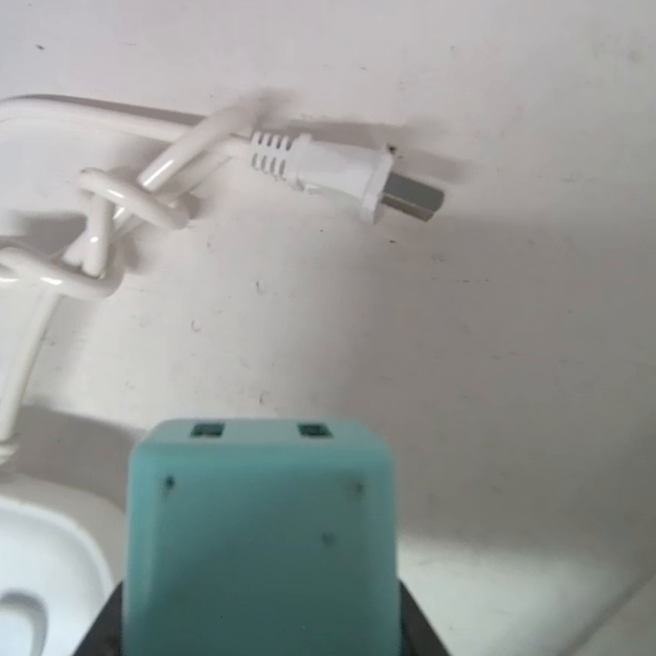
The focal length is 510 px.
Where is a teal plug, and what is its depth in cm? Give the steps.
Pixel: (260, 557)
Opposite edges: (123, 596), (399, 596)
Apparent size = 399 - 123 = 276 px
Physical size: about 4.0 cm
Depth = focal length * physical size / apparent size = 510 * 4.0 / 276 = 7.4 cm
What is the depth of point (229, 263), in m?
0.167
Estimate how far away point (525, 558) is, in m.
0.148
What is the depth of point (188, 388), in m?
0.162
